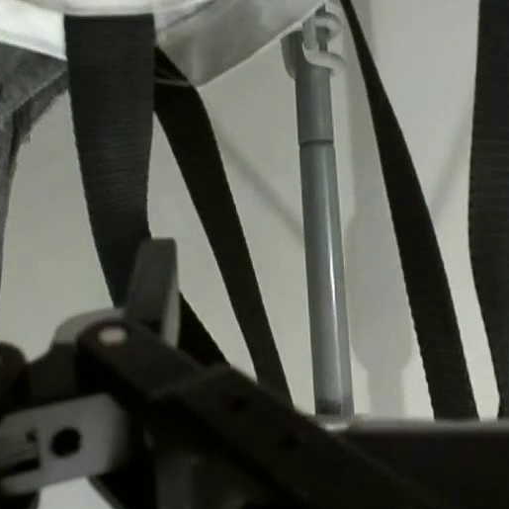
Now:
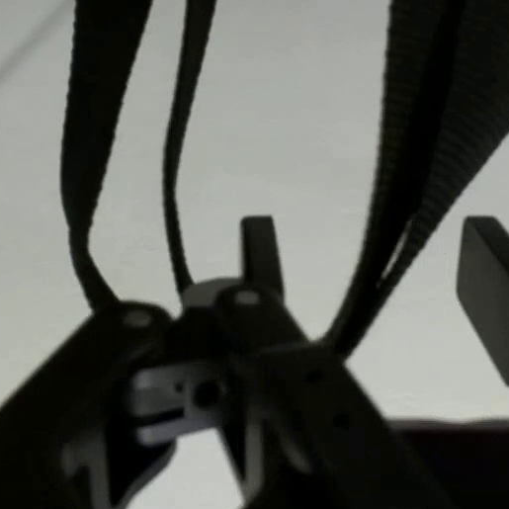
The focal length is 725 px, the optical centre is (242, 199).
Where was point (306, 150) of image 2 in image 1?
out of view
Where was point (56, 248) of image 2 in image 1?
out of view
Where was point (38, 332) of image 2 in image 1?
out of view
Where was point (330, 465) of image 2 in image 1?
on the gripper
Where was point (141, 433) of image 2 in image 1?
on the gripper
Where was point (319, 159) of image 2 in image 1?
out of view
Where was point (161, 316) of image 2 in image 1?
on the gripper
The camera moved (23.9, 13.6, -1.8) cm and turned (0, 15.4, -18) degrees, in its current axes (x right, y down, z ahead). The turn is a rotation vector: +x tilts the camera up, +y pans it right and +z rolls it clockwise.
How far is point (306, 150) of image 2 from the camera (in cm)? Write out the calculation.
In image 1: out of view, so can't triangulate
Depth by eye ≈ 63.0 cm
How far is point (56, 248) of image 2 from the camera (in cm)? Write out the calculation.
In image 1: out of view, so can't triangulate
Depth by eye ≈ 63.8 cm
